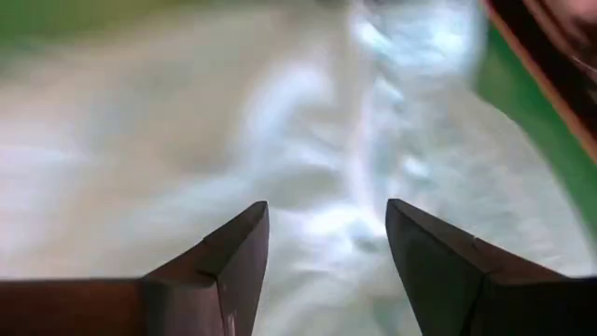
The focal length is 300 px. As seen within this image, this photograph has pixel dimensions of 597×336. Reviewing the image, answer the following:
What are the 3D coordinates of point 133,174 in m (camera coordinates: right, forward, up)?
(-0.090, 0.165, -0.003)

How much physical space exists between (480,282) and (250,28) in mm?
178

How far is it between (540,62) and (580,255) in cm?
13.6

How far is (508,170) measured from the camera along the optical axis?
201 millimetres

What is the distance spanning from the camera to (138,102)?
0.562 feet

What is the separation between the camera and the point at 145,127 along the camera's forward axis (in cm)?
17.0

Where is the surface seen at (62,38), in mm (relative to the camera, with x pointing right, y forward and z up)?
(-132, 168, 73)

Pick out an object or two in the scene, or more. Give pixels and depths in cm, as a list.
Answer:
- cloth (317, 140): 18.3 cm

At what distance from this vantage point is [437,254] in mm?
74

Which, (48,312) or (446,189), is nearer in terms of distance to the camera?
(48,312)

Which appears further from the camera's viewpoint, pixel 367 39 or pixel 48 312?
pixel 367 39

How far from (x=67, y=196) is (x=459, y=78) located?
24.7 centimetres

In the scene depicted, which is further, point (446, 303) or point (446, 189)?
point (446, 189)

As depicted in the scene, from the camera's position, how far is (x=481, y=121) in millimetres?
202

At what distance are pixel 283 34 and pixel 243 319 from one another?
0.535 feet

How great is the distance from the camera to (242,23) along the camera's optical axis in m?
0.18

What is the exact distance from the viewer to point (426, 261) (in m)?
0.08

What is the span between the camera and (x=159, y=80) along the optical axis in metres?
0.17
